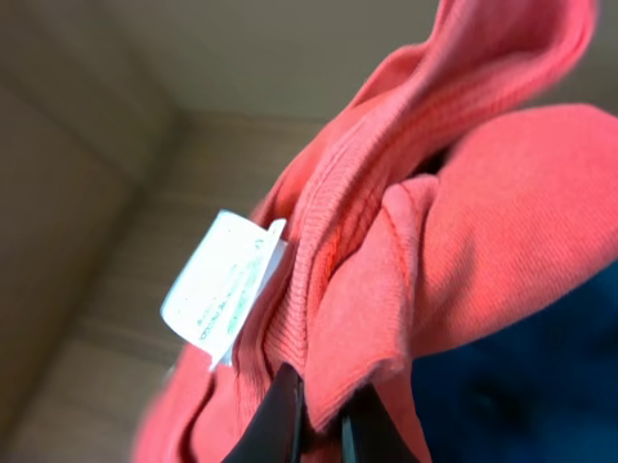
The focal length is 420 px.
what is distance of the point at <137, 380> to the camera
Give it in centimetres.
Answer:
37.8 centimetres
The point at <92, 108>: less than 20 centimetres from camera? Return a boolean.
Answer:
false
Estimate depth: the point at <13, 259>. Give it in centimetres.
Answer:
37.0 centimetres
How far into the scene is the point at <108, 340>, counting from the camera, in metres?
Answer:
0.407 metres
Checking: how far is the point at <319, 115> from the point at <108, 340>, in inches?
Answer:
12.1 inches
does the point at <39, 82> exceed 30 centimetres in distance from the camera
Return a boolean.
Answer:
true
